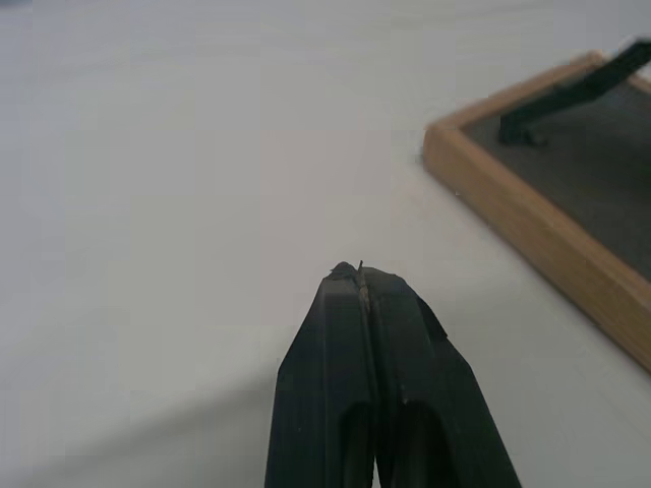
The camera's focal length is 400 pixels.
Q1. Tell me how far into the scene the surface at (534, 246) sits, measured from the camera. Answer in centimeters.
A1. 15.7cm

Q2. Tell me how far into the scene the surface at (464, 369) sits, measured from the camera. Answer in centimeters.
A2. 6.5cm

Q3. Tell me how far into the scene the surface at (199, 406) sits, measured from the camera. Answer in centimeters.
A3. 12.9cm

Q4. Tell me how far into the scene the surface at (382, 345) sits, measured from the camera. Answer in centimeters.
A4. 6.5cm

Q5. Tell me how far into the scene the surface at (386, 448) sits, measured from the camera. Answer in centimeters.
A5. 6.1cm

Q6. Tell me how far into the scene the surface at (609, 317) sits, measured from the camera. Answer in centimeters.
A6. 14.2cm

